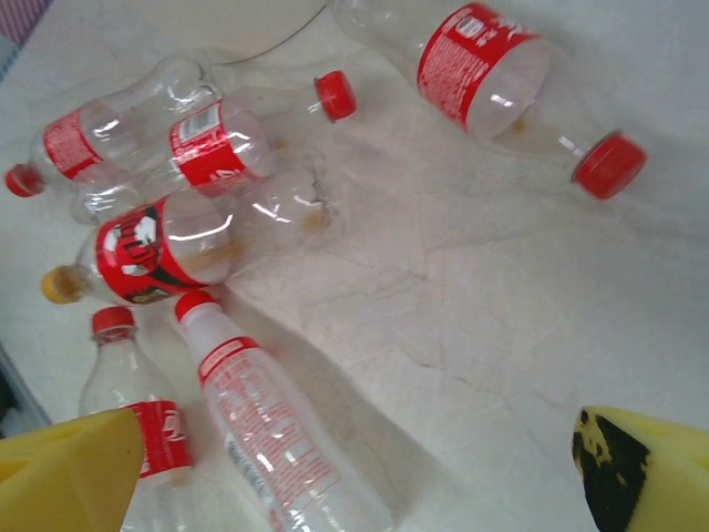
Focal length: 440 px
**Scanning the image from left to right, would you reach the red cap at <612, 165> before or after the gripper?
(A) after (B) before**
A

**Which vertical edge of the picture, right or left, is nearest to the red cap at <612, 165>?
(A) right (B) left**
A

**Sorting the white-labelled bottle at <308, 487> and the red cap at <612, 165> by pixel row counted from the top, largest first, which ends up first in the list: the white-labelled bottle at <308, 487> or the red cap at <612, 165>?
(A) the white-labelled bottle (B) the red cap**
A

